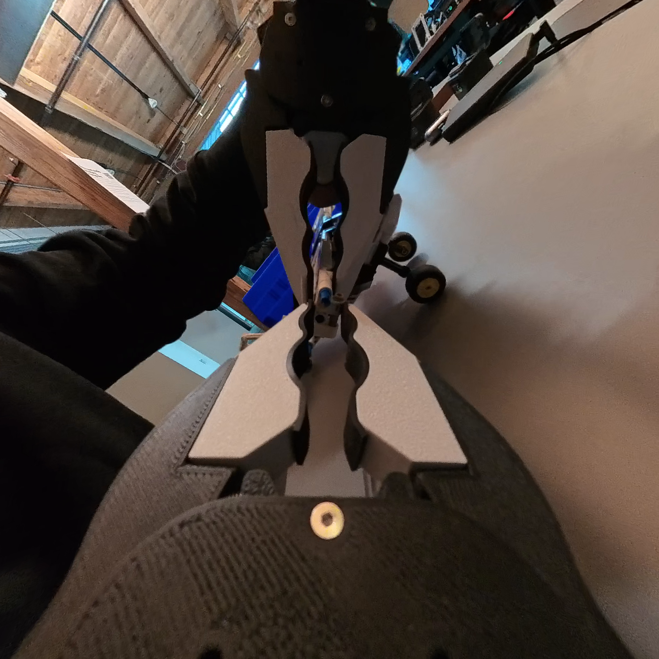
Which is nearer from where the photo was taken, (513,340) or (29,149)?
(513,340)

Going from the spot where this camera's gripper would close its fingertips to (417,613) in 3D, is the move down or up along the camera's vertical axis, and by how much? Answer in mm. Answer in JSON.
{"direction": "down", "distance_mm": 55}

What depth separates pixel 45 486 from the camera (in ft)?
0.566

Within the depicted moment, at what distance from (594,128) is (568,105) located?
7.2cm

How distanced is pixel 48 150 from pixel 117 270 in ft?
6.434

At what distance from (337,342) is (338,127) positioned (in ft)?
0.672

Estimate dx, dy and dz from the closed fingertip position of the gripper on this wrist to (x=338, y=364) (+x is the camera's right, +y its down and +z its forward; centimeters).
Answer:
(0.9, 5.1, 13.1)

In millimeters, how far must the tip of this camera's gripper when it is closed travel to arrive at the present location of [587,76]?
331

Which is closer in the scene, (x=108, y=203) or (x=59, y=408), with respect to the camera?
(x=59, y=408)

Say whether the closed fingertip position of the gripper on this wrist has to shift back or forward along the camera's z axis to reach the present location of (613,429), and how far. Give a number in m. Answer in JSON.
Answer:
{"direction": "back", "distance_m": 0.056}

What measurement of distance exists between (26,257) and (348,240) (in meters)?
0.349

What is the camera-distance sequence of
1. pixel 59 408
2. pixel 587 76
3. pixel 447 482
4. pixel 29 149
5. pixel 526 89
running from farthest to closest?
pixel 29 149 → pixel 526 89 → pixel 587 76 → pixel 59 408 → pixel 447 482

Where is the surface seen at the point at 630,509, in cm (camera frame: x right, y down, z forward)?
(9.1, 5.4, 8.4)

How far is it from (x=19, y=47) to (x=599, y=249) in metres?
2.666

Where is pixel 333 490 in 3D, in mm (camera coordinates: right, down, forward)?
(3, 107, 183)

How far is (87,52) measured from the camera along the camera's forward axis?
3012 millimetres

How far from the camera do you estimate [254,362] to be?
0.092 metres

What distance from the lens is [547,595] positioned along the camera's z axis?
0.042m

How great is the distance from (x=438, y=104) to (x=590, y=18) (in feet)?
1.203

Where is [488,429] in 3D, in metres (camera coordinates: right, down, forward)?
(0.041, 0.026, 0.071)

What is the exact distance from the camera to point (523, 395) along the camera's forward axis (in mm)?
127

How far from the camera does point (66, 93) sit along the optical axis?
3.036 m

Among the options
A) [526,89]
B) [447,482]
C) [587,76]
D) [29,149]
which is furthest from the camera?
[29,149]

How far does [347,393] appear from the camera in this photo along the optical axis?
239mm

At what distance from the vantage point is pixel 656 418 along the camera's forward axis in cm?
9.1

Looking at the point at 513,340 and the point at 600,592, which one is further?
the point at 513,340

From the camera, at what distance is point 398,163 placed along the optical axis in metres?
0.153
